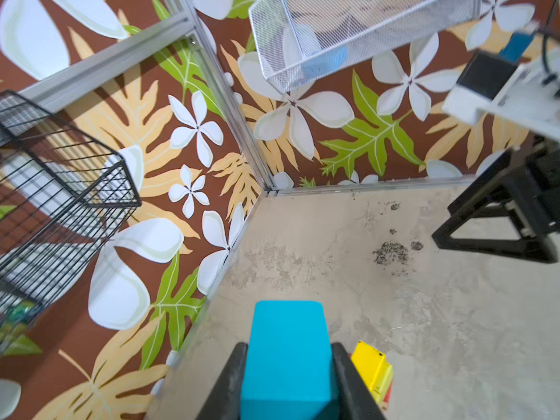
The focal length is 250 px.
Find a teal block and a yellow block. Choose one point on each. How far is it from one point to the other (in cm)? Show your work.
Teal block: at (288, 390), depth ≈ 7.4 cm
Yellow block: at (374, 369), depth ≈ 23.9 cm
Gap across the image ≈ 12.1 cm
Depth gap = 23.9 - 7.4 = 16.5 cm
Straight-line distance = sqrt(gap across the image^2 + depth gap^2) = sqrt(12.1^2 + 16.5^2) = 20.5 cm
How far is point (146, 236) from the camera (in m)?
0.43
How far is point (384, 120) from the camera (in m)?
0.51
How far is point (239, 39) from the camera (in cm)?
49.2
